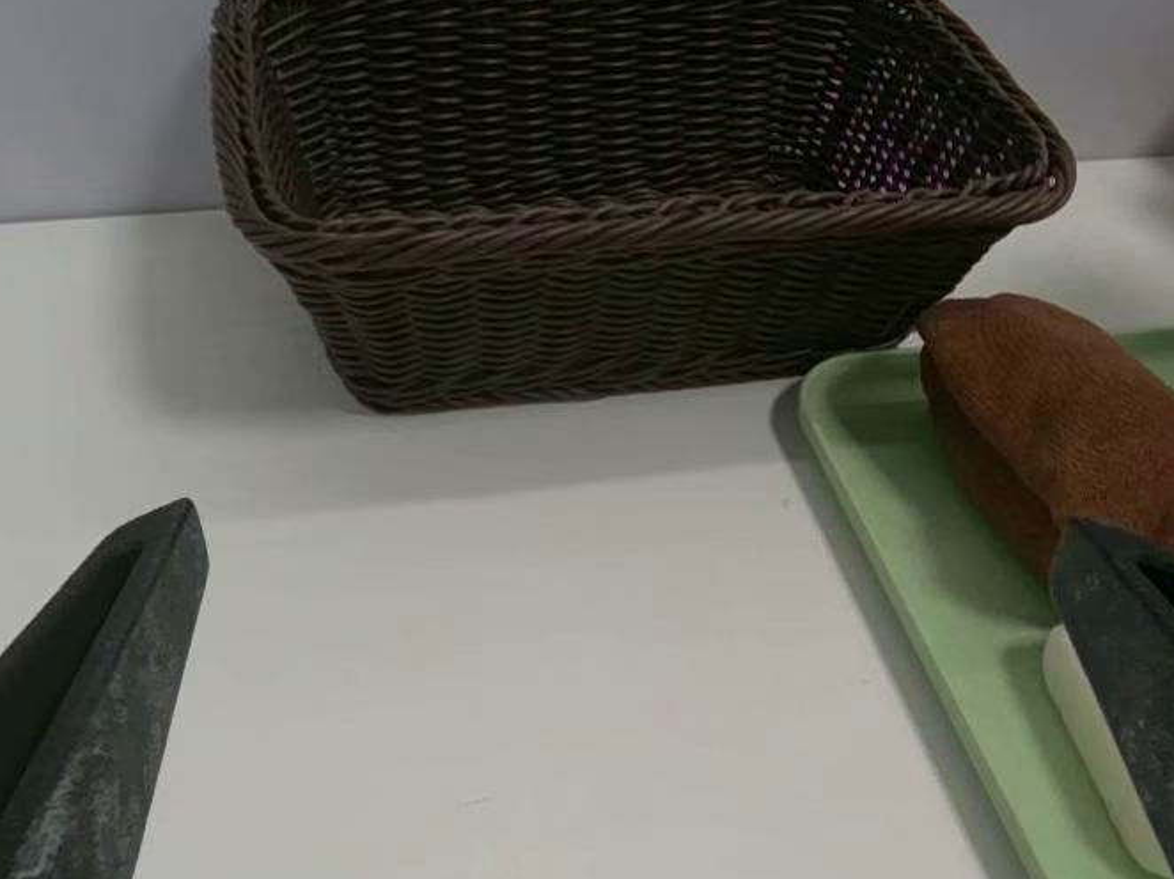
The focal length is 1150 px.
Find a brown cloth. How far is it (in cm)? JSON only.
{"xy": [1079, 442], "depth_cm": 35.8}
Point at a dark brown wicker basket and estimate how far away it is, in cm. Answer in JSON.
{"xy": [614, 176], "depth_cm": 54.5}
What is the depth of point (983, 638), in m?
0.377
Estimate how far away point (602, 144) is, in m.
0.534
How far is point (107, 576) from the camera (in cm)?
10.4
